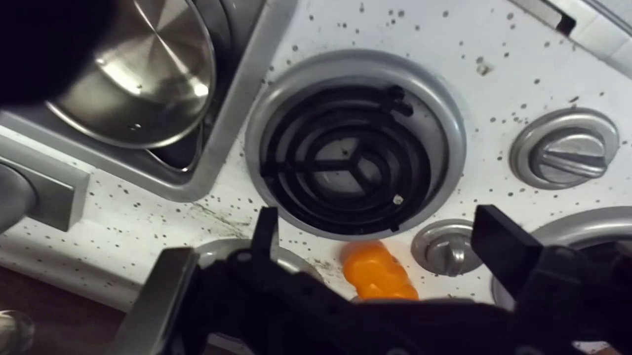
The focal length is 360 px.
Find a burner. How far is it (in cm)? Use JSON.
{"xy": [345, 161], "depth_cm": 22.2}
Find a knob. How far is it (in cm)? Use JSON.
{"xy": [442, 250], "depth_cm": 25.2}
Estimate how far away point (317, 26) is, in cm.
19.1
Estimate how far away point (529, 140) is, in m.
0.206
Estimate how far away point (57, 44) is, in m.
0.218
